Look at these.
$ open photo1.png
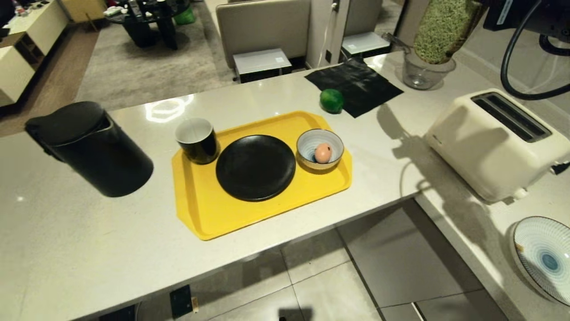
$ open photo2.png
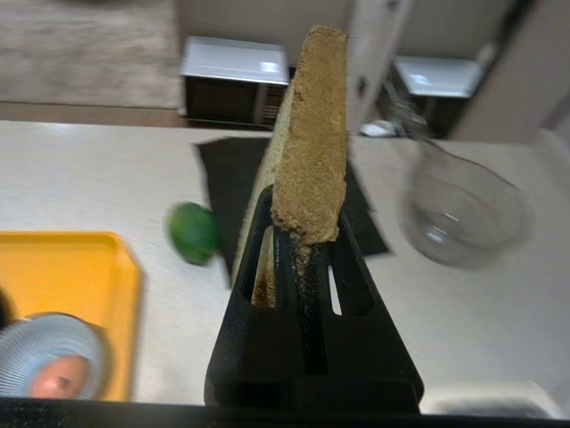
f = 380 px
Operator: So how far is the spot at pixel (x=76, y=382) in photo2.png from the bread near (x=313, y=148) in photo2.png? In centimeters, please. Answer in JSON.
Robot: {"value_cm": 38.2}
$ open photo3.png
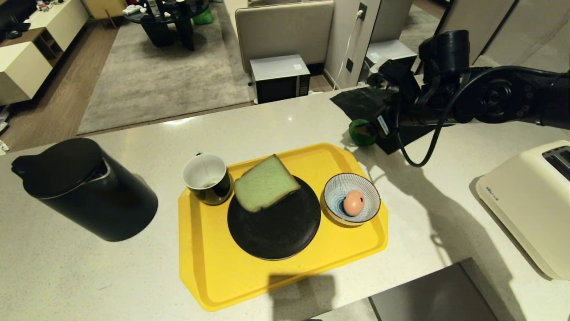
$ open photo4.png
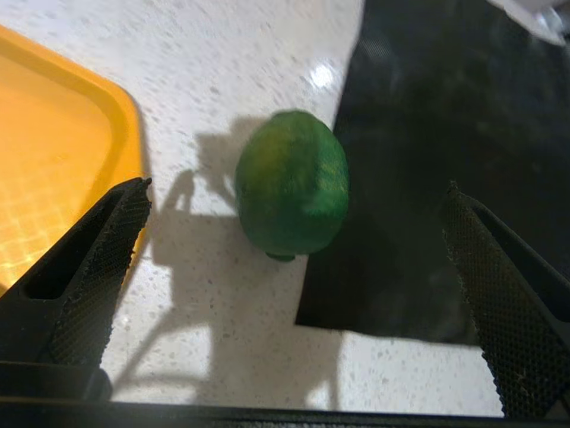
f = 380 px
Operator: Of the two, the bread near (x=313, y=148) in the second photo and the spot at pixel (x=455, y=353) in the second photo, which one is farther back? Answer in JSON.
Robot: {"value": "spot at pixel (x=455, y=353) in the second photo"}
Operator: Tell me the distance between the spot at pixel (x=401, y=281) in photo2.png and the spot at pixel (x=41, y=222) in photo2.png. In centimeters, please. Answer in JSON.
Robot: {"value_cm": 51.2}
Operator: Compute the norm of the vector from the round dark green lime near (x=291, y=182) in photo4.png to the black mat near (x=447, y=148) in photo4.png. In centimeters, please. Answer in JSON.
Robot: {"value_cm": 16.5}
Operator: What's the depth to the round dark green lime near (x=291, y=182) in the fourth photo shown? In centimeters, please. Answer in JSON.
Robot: {"value_cm": 19.5}
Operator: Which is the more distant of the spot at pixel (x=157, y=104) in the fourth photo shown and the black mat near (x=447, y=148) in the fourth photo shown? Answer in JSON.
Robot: {"value": "black mat near (x=447, y=148) in the fourth photo shown"}
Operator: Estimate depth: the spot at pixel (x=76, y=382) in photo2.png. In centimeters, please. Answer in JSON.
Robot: {"value_cm": 36.2}
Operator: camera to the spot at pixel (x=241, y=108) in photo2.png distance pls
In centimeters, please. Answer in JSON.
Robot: {"value_cm": 185.2}
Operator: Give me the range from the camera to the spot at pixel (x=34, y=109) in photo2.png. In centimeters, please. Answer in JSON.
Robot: {"value_cm": 175.4}
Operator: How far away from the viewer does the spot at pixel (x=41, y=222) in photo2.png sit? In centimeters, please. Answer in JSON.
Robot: {"value_cm": 50.7}
